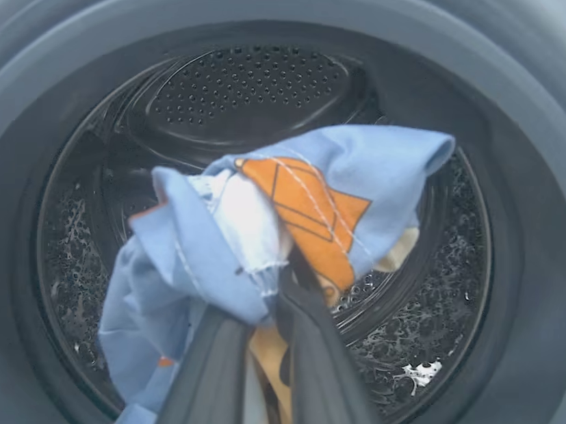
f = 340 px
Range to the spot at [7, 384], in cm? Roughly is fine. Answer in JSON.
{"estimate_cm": 18}

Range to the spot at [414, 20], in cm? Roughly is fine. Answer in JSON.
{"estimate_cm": 10}

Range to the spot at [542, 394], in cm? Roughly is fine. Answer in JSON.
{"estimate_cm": 15}

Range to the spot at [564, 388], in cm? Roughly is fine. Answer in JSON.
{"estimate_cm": 14}

